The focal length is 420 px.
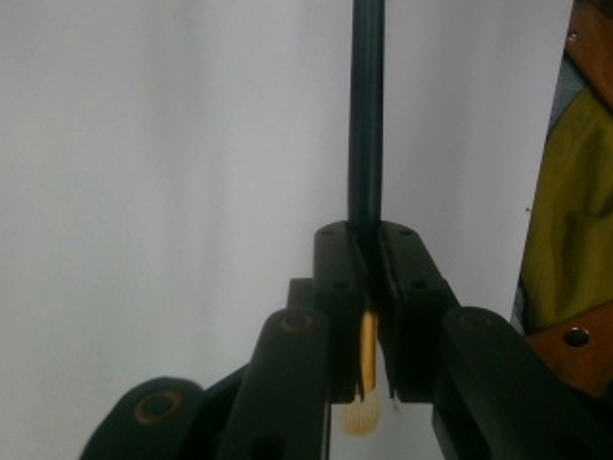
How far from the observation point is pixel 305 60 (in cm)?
18.3

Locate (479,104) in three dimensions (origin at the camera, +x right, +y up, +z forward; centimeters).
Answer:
(8.2, 5.9, 19.2)

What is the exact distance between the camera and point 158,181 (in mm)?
177

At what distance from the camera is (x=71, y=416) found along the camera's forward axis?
0.176 metres

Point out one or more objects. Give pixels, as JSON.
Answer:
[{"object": "thin dark stick", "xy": [364, 115]}]

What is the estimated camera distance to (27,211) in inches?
6.76

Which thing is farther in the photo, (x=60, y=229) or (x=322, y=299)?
(x=60, y=229)

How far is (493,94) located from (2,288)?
0.753ft

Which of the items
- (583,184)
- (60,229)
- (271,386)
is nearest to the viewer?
(271,386)

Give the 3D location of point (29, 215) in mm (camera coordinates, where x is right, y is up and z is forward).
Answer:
(-112, 6, 172)

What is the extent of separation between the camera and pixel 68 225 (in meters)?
0.174

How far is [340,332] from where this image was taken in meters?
0.073

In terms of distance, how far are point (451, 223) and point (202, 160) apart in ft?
0.381

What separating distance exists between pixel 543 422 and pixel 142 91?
7.05 inches

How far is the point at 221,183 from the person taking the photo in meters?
0.180

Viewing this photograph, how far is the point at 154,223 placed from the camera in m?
0.177

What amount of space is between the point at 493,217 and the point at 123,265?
16.8cm

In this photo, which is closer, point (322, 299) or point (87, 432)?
point (322, 299)
